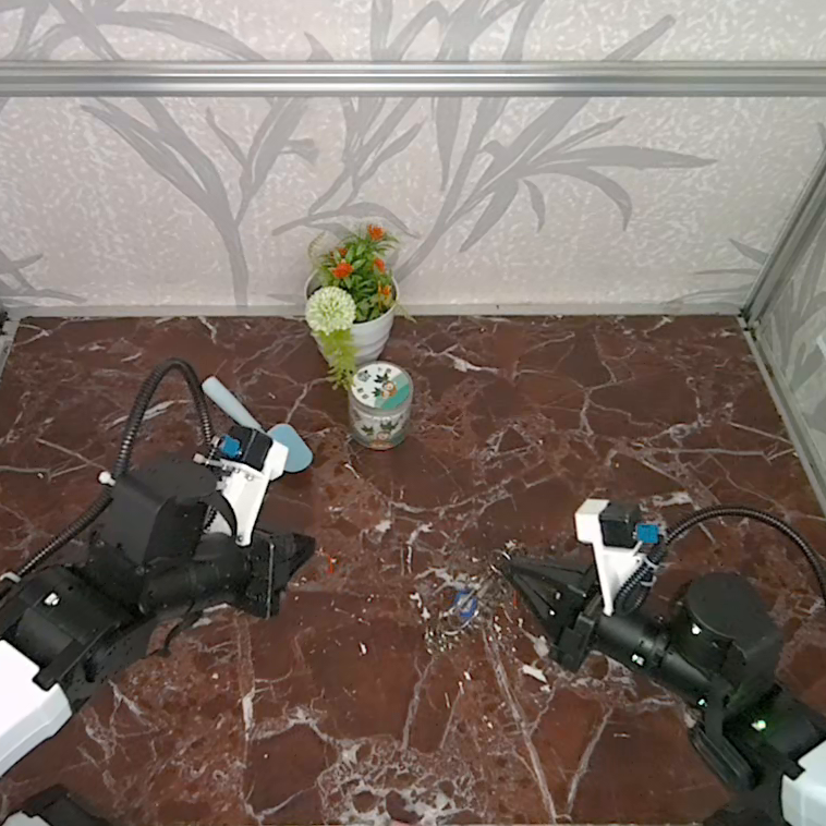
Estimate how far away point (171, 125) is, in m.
1.04
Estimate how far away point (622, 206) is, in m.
1.15
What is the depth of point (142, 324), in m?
1.24
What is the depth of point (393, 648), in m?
0.90
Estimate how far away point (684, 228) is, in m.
1.18
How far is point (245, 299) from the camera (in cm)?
127.4
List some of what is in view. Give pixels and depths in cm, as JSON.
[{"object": "potted plant orange flowers", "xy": [352, 293], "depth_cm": 106.5}]
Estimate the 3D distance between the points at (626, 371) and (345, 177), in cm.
49.4
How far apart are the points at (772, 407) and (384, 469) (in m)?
0.56
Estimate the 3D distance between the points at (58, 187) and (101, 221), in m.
0.08
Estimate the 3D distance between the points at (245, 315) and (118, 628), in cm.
78.8
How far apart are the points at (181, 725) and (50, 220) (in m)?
0.71
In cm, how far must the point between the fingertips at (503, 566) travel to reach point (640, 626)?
13.2
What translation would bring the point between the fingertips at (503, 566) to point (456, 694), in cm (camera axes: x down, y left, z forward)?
16.4, 3.0, 10.9
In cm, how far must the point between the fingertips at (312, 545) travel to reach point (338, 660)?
23.2
